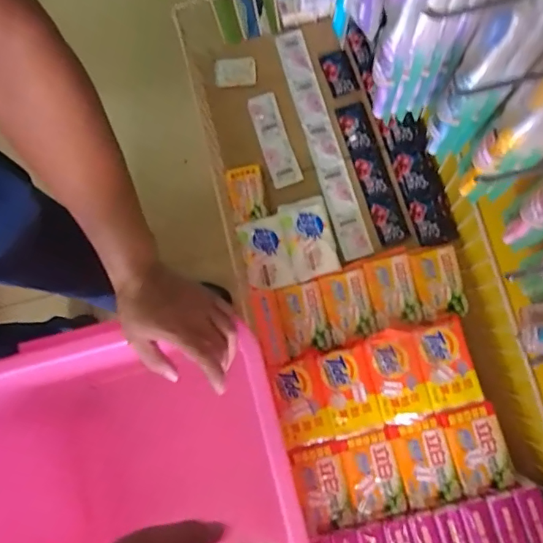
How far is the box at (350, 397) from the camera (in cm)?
64.0
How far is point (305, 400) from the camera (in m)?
0.629
